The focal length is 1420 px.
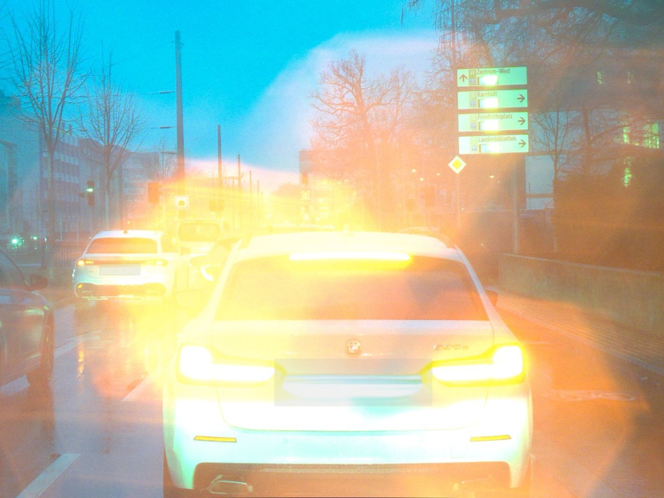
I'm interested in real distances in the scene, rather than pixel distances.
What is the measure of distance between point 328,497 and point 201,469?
0.58m

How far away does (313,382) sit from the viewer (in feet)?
20.8

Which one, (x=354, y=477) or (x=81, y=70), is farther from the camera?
(x=81, y=70)

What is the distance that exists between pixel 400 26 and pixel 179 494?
99.4ft

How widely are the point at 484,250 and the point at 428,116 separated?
1175 inches

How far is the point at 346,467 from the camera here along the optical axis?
6.30 meters

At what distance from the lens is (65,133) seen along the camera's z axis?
113 feet

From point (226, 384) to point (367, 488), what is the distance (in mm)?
780

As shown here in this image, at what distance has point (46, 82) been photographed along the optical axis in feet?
110

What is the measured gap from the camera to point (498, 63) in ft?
142

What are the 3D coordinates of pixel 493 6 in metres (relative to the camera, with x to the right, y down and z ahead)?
(3.62, -5.43, 31.96)

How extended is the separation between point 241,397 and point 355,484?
2.06 feet

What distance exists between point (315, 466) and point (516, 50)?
3795 centimetres

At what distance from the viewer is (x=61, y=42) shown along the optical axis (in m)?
34.2

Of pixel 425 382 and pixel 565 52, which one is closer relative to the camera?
pixel 425 382

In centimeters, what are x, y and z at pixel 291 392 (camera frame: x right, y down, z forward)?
(-18, 64, 637)

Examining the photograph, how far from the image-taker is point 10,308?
1110 cm

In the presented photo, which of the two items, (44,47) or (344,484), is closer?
(344,484)

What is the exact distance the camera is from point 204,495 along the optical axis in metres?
6.28

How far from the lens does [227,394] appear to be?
251 inches

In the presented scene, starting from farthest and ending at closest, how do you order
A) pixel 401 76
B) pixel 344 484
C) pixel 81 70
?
pixel 401 76
pixel 81 70
pixel 344 484

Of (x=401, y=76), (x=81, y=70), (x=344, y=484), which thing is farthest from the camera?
(x=401, y=76)

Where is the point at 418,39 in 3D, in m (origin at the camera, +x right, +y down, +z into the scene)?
(2.18, -5.23, 35.77)
